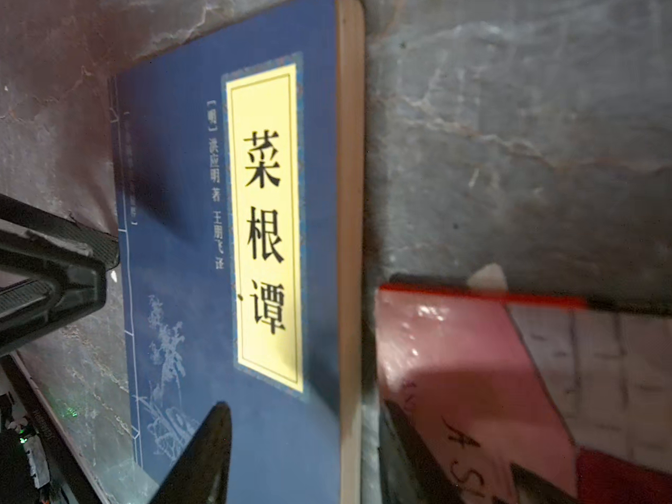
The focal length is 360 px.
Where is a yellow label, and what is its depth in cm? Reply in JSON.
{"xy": [260, 94], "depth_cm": 11.2}
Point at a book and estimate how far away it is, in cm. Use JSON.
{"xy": [657, 413], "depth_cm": 6.9}
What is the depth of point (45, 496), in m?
0.266
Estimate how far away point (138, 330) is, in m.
0.177
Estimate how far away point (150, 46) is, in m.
0.164
